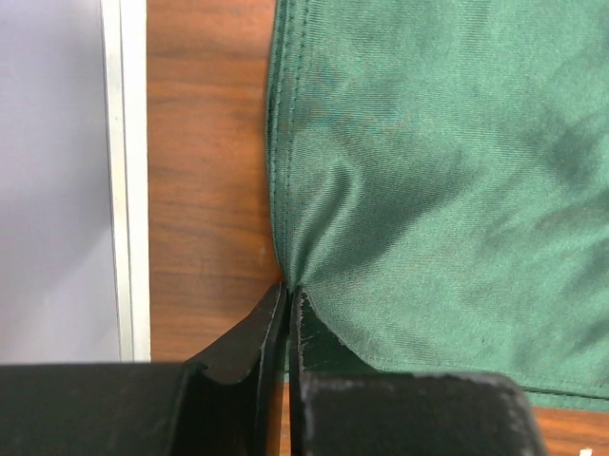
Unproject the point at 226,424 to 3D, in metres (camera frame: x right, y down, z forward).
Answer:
(-0.012, 0.028, 0.053)

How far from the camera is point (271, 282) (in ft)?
0.491

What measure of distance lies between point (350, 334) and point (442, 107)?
95 mm

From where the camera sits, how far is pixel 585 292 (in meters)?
0.152

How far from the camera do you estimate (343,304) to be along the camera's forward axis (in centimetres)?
15.0

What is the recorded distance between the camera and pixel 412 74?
121mm

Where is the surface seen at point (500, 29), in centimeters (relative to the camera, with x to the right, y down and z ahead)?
(6.0, -6.4, 11.7)

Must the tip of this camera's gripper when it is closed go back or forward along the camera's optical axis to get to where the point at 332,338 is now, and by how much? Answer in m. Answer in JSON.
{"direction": "back", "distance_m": 0.058}

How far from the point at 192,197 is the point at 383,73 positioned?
0.079 m

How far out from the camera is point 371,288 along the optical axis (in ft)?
0.489

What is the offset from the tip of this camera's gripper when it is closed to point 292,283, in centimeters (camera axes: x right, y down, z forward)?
(0.1, -0.4, -0.2)

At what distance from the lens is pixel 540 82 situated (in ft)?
0.403

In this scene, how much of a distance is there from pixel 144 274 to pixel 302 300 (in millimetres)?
69

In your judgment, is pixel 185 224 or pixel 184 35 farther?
pixel 185 224

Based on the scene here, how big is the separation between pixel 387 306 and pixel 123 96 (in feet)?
0.407

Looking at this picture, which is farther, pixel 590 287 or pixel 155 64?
pixel 590 287

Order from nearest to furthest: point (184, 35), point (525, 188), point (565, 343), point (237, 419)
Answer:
1. point (237, 419)
2. point (184, 35)
3. point (525, 188)
4. point (565, 343)

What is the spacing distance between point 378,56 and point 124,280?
0.417ft

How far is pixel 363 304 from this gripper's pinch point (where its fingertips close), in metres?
0.031

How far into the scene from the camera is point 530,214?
0.141 meters

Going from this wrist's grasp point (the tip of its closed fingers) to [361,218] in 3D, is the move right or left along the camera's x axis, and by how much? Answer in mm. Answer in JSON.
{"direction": "right", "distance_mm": 27}

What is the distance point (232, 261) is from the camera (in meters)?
0.146

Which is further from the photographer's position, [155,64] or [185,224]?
[185,224]

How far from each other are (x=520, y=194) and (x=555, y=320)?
6.2 cm

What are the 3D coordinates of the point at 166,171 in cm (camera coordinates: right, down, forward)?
(-5.1, -2.1, 13.1)

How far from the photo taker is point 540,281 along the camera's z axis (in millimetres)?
151

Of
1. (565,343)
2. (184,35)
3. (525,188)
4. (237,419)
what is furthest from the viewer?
(565,343)
